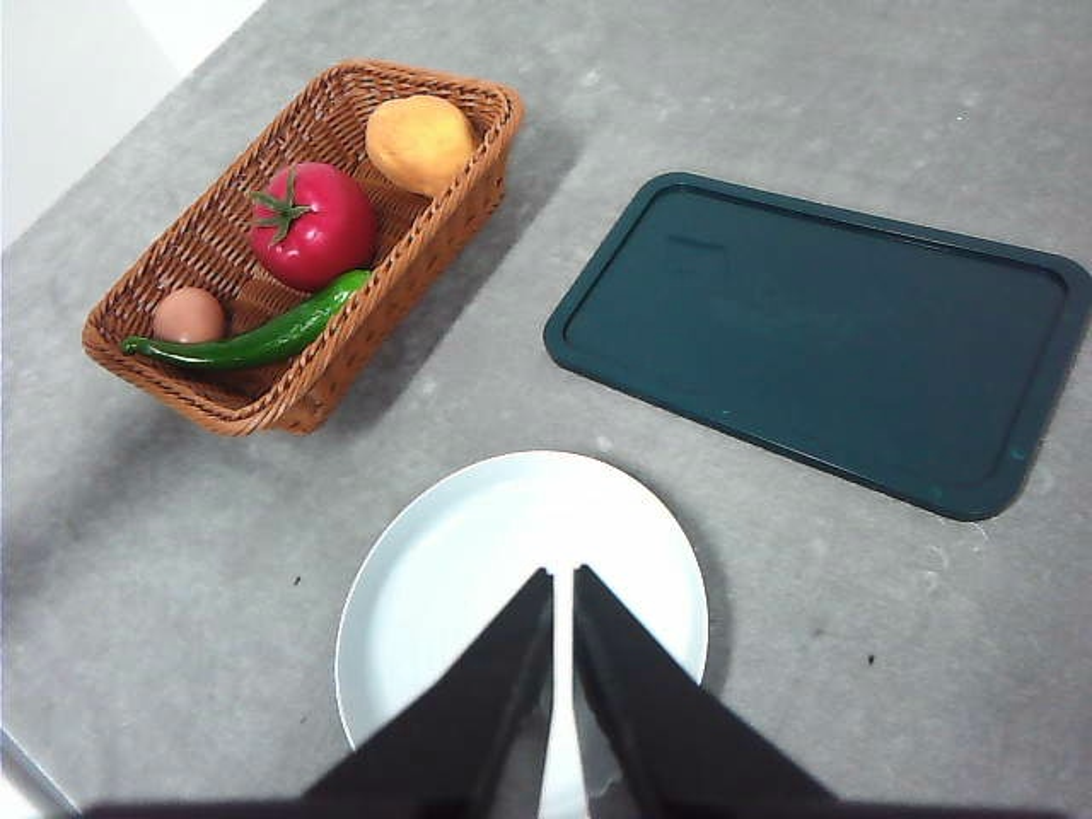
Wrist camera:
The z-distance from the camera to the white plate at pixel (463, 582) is forty centimetres.
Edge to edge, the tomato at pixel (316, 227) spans eight centimetres.
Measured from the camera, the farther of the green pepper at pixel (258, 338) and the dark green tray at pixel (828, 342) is the green pepper.
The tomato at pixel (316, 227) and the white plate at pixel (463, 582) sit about twenty-five centimetres from each other.
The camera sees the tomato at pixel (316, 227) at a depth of forty-nine centimetres.
